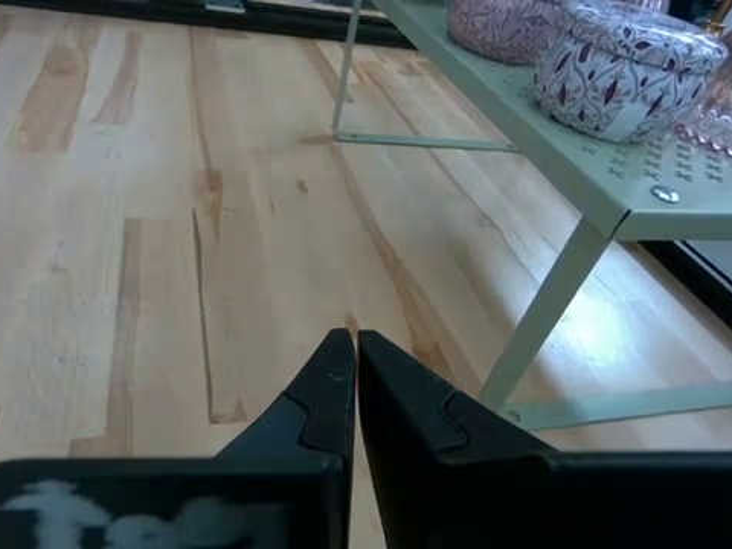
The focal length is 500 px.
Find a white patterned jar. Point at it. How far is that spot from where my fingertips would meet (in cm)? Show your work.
Where the fingertips would meet: pixel (365, 356), depth ~ 10.9 cm
White patterned jar: pixel (627, 63), depth ~ 17.1 cm
Ahead = object depth - fingertip depth = 17.1 - 10.9 = 6.2 cm
Right of the fingertips ~ 9.8 cm
Down from the fingertips ~ -9.1 cm
Straight-line distance = sqrt(ahead**2 + right**2 + down**2) = sqrt(6.2**2 + 9.8**2 + (-9.1)**2) = 14.7 cm
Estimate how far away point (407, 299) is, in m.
0.31
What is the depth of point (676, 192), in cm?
17.1
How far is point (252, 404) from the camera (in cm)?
23.5
